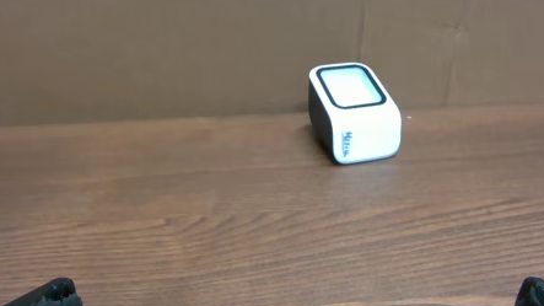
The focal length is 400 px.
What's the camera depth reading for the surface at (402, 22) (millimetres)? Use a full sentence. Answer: From the lens, the surface at (402, 22) is about 581mm away.
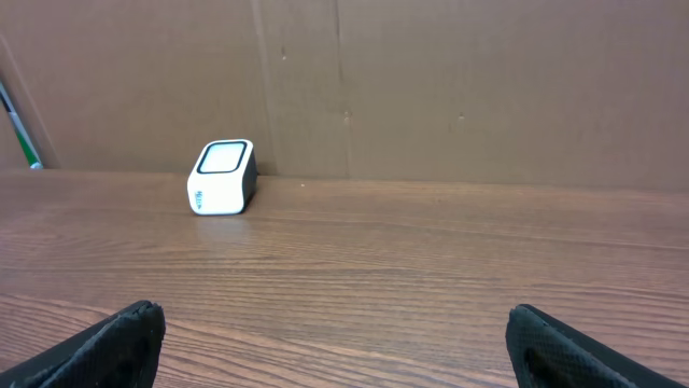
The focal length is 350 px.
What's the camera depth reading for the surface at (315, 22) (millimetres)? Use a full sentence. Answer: From the lens, the surface at (315, 22) is about 557mm away.
